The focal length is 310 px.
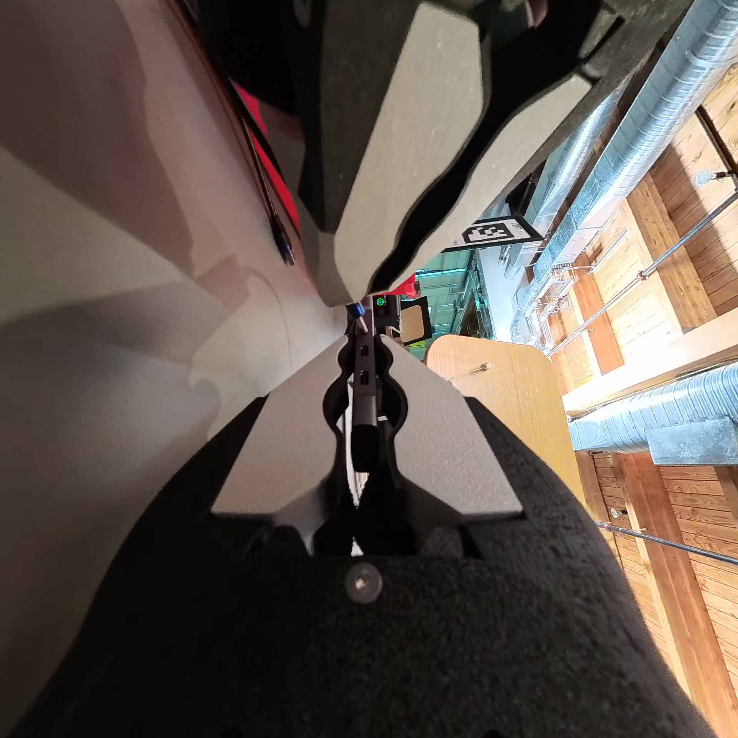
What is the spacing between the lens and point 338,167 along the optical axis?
0.190 ft

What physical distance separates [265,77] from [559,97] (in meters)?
0.067

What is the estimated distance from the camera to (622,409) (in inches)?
106.52

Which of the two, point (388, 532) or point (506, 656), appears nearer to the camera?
point (506, 656)

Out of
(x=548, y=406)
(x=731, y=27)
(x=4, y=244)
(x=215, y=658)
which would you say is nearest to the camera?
(x=215, y=658)

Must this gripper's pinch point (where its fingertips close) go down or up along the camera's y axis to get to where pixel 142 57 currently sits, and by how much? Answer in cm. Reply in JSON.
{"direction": "up", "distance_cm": 9.8}

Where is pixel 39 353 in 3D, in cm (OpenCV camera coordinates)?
(-7.6, -0.4, 7.2)

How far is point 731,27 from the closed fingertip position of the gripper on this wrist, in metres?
3.487

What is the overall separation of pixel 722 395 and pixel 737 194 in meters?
1.341

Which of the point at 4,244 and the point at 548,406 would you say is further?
the point at 548,406

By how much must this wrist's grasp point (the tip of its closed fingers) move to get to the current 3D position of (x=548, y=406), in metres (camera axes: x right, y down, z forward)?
(0.262, 0.070, 0.298)

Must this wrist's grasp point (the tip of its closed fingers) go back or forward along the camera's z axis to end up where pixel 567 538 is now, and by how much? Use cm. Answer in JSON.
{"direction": "back", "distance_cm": 9.3}

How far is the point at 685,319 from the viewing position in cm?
271.0

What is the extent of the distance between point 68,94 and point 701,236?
13.723 ft

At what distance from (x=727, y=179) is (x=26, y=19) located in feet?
13.486

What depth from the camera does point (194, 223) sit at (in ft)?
0.436

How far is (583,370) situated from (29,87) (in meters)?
5.678

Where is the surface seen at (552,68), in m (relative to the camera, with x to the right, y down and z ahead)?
(0.040, -0.066, 0.068)

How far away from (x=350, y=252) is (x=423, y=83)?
3.9 centimetres

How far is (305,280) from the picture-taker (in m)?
0.289

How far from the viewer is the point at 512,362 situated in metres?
0.448

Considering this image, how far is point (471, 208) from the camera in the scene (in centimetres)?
9.8

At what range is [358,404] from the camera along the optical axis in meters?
0.095

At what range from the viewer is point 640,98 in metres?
2.503

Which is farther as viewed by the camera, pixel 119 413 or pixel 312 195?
pixel 119 413

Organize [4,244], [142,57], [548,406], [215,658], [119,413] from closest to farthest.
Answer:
[215,658] → [4,244] → [119,413] → [142,57] → [548,406]

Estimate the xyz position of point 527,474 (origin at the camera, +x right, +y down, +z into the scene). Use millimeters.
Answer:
(36, 24, 71)
